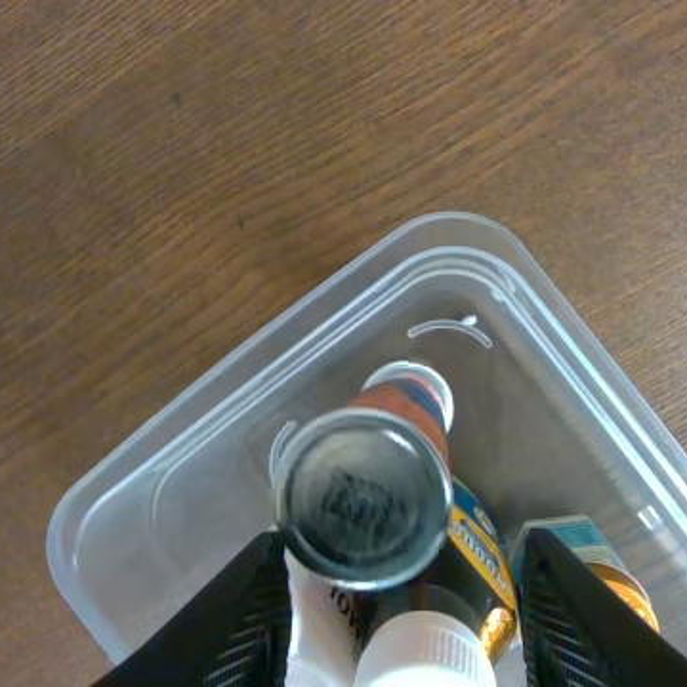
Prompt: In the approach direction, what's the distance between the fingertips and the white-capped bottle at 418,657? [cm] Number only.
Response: 1.0

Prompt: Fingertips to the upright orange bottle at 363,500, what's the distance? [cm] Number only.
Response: 1.4

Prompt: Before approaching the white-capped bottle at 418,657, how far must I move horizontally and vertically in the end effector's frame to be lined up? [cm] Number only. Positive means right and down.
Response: (0.3, 3.5)

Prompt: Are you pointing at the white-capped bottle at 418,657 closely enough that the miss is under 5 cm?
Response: Yes.

